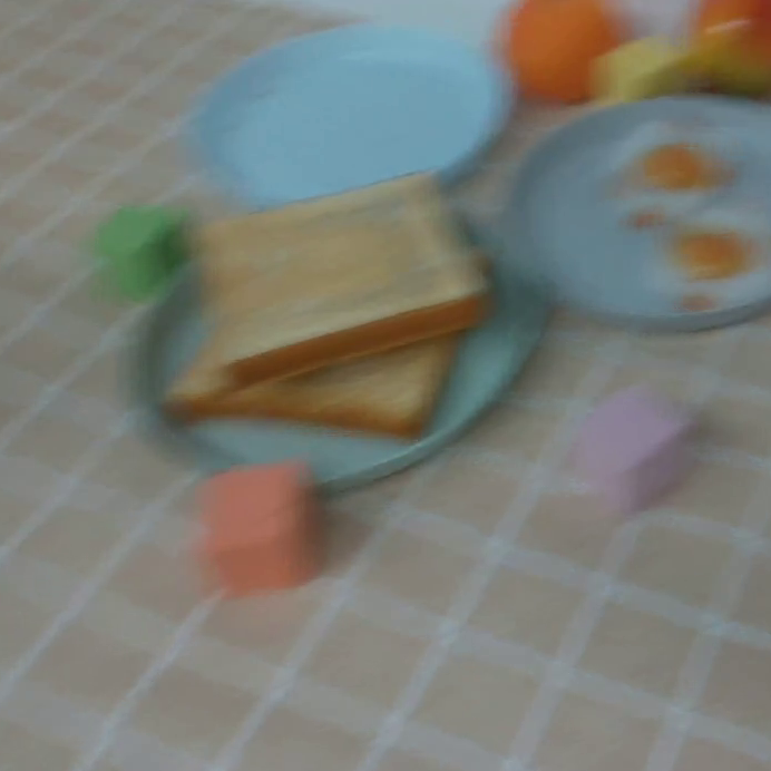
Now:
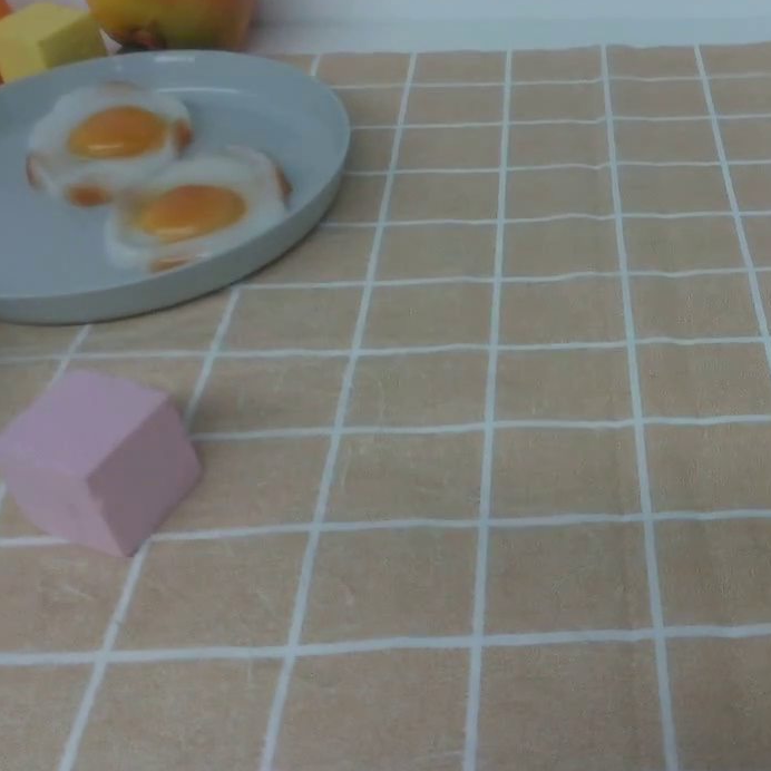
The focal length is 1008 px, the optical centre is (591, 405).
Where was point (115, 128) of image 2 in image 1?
[673, 163]
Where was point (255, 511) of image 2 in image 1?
[715, 511]
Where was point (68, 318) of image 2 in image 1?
[620, 322]
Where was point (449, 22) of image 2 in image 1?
out of view
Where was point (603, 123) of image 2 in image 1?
out of view
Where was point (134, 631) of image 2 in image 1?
[628, 567]
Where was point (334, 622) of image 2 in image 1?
[748, 615]
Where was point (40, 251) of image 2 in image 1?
[607, 257]
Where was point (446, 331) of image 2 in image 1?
out of view
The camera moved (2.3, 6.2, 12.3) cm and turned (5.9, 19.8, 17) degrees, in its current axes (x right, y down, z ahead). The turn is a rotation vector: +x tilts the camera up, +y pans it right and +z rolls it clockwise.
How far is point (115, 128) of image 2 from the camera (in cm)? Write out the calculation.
In image 1: (673, 163)
Lens distortion: small
Corrected for the turn = (673, 163) rotated by (-5.9, -19.8, -17) degrees = (263, 301)
Shift in y = 301 − 128 = 173 px
Pixels from centre = 301 − 405 = -104 px
Depth = (focal length × move down − pixels from centre × move ahead) / shift = (1008 × 6.2 − (-104) × 12.3) / 173 = (6249.6 − (-1279.2)) / 173 = 7528.8 / 173 = 43.5 cm
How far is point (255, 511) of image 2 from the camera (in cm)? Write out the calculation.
In image 1: (715, 511)
Lens distortion: small
Corrected for the turn = (715, 511) rotated by (-5.9, -19.8, -17) degrees = (409, 629)
Shift in x = 409 − 255 = 154 px
Pixels from centre = 409 − 591 = -182 px
Depth = (focal length × move right − pixels from centre × move ahead) / shift = (1008 × 2.3 − (-182) × 12.3) / 154 = (2318.4 − (-2238.6)) / 154 = 4557 / 154 = 29.6 cm
